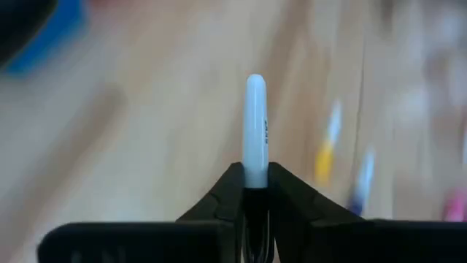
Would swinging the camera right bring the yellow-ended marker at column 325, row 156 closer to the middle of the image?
yes
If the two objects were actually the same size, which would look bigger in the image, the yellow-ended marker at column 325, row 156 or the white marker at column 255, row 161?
the white marker
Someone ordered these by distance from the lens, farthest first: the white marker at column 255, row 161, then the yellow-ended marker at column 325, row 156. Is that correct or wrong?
wrong
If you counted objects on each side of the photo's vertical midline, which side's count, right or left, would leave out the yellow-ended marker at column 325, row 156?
left
